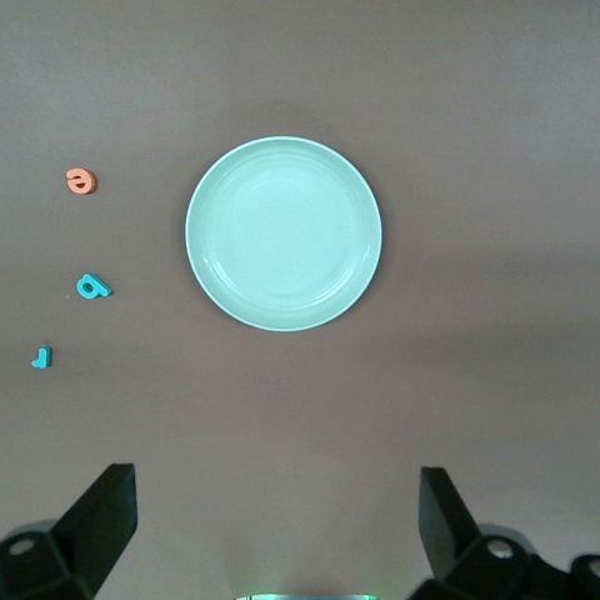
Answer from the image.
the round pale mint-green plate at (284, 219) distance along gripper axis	353 millimeters
